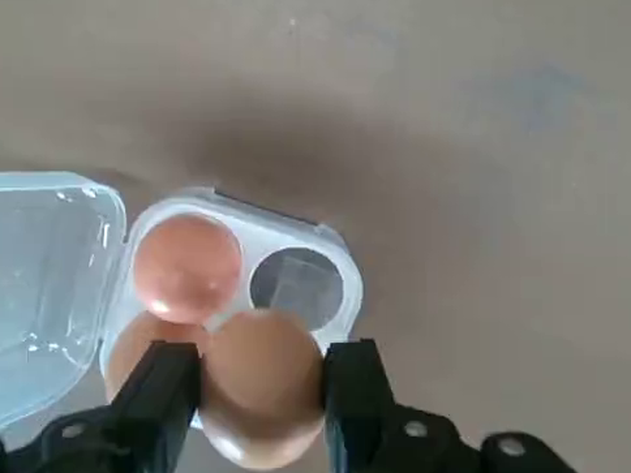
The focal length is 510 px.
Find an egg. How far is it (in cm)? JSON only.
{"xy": [261, 412], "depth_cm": 12.1}
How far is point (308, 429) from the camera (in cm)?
12.6
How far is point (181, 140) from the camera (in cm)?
23.5
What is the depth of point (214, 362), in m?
0.127
